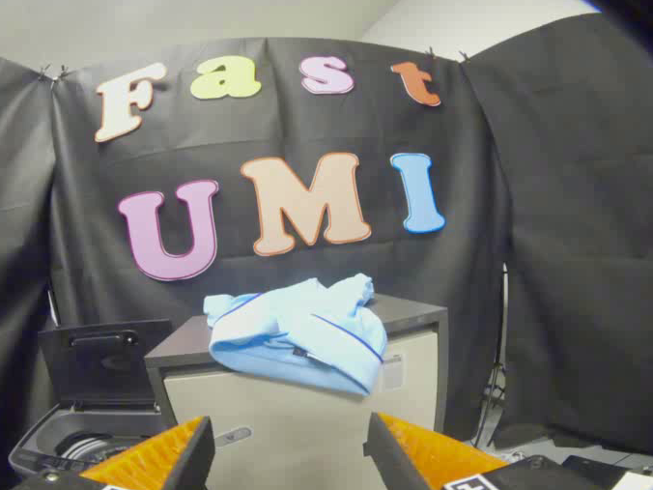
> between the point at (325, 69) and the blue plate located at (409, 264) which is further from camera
I can't spot any blue plate.
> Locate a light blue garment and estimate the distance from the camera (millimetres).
(299, 330), 298 millimeters
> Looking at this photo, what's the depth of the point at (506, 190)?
1029 millimeters
